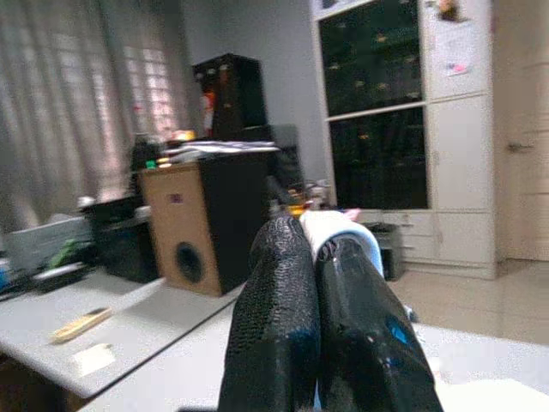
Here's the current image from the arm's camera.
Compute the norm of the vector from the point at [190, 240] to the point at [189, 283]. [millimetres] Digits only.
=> 136
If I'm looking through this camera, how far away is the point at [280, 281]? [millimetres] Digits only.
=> 67
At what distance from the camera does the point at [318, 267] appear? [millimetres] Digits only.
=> 75
